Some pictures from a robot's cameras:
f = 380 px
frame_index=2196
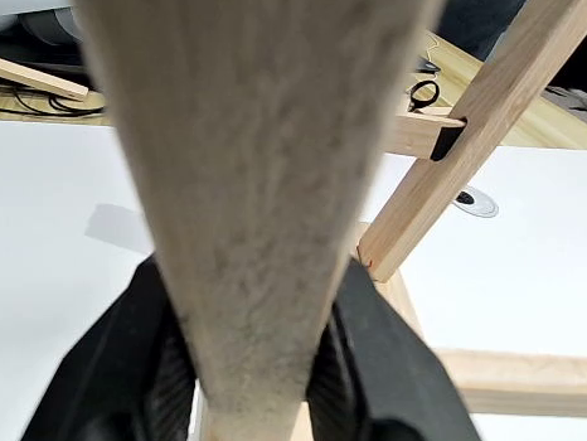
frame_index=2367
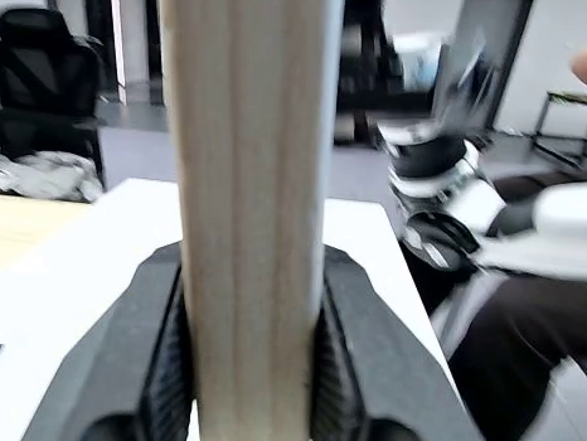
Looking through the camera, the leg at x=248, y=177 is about 59 millimetres away.
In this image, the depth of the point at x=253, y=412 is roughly 73 millimetres.
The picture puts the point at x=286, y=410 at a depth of 73 millimetres.
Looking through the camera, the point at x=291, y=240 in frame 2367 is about 62 millimetres away.
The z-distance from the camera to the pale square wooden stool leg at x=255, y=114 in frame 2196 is 40 millimetres.
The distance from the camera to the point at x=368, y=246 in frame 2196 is 285 millimetres.
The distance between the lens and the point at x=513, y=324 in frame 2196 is 301 millimetres.
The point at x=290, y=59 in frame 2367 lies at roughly 57 millimetres from the camera.
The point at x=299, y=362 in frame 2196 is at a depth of 65 millimetres.
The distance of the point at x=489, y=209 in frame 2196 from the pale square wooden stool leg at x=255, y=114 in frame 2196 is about 421 millimetres.
